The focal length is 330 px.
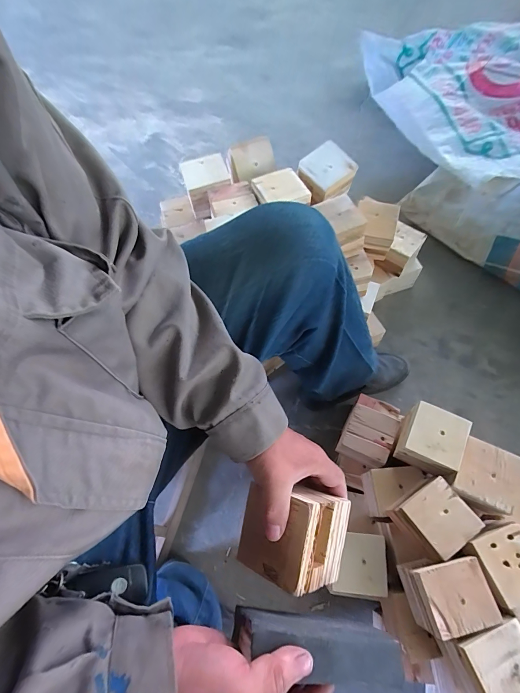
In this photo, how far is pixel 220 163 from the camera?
768mm

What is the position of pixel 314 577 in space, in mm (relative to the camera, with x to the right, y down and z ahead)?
(56, 242, 311)

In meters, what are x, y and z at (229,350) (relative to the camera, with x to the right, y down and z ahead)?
(-0.031, 0.009, 0.332)

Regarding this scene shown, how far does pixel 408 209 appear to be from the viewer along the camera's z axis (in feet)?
3.823

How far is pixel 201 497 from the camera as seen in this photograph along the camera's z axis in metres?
0.713

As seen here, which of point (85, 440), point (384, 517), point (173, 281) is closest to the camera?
point (85, 440)

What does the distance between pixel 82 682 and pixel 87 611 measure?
0.156 ft

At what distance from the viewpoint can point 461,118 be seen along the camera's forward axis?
1.297 metres

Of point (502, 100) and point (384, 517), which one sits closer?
point (384, 517)

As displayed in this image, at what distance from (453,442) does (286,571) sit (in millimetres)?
388

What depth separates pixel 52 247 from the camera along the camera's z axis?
21.7 cm

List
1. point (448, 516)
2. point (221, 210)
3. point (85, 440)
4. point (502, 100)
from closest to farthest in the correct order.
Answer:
point (85, 440) < point (448, 516) < point (221, 210) < point (502, 100)

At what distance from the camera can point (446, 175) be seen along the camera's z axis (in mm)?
1140

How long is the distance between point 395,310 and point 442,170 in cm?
52.1

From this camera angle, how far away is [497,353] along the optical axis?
2.898 ft

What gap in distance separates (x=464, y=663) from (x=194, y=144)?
1729 mm

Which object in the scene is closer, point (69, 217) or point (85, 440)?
point (85, 440)

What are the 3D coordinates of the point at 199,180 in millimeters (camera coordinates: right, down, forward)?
(-129, -341, 753)

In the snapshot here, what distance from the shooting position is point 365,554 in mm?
524

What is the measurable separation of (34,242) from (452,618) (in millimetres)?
636

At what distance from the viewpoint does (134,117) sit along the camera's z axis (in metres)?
1.415

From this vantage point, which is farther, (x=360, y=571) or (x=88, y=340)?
(x=360, y=571)

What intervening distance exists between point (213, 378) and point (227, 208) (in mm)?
480
